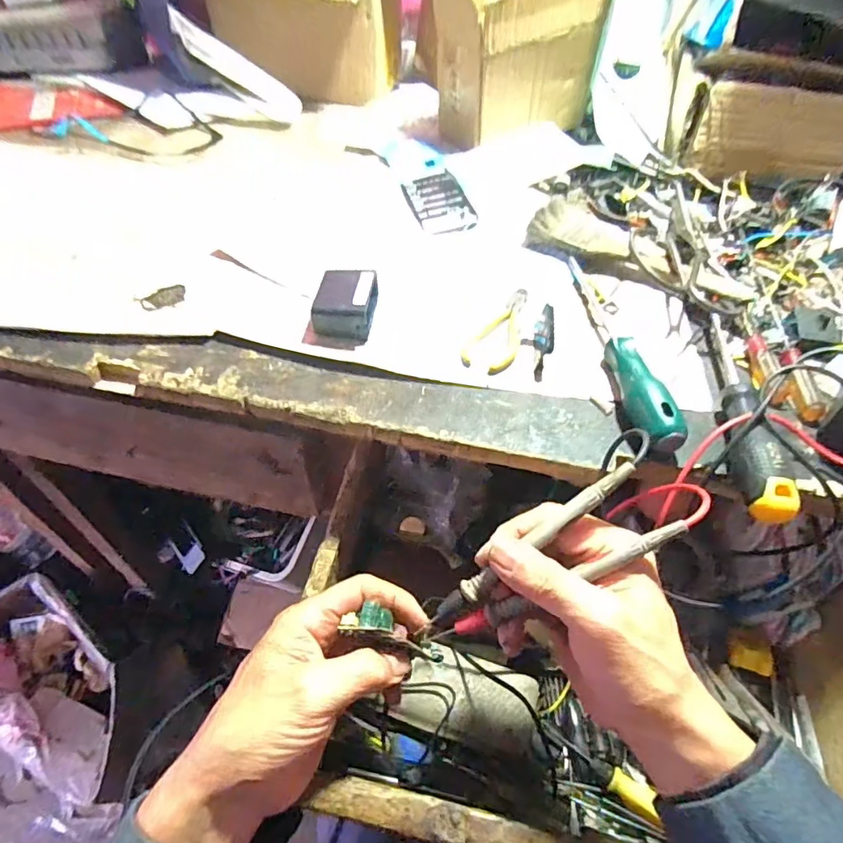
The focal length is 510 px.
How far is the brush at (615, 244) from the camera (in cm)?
44.2
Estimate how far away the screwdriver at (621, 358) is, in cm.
38.0
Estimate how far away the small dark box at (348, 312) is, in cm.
39.2
